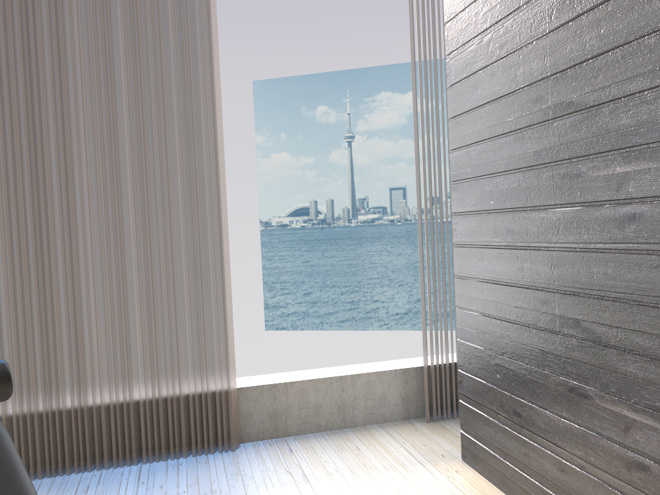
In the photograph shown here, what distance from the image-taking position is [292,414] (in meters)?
2.71

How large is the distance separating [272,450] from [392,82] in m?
30.7

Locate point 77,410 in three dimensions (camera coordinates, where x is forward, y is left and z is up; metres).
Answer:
(2.39, 1.05, -0.68)

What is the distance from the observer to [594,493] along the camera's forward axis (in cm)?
159

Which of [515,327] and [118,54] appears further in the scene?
[118,54]

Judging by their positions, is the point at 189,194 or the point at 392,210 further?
the point at 392,210

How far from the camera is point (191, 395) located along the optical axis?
250cm

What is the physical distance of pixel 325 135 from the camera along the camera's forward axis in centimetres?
3244

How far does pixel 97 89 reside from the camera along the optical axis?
2.40 metres

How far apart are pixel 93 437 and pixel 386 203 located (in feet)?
97.7

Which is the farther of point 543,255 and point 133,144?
point 133,144

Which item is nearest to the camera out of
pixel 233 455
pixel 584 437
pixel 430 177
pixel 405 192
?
pixel 584 437

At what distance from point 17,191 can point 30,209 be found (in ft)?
0.29

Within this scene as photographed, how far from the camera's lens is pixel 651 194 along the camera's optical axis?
134cm

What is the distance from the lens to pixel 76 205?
93.7 inches

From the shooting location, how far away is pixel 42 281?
2.34 metres

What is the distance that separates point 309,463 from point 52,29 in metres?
2.08

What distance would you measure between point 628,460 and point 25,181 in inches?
91.7

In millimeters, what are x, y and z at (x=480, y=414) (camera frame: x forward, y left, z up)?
(2179, -574, -638)

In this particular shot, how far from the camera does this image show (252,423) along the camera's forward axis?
2.66 m

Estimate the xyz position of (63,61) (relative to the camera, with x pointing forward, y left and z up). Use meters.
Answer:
(2.35, 1.09, 0.76)

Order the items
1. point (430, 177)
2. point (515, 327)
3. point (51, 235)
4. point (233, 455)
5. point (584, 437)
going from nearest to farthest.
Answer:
1. point (584, 437)
2. point (515, 327)
3. point (51, 235)
4. point (233, 455)
5. point (430, 177)

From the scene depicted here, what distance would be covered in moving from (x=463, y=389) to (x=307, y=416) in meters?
0.81
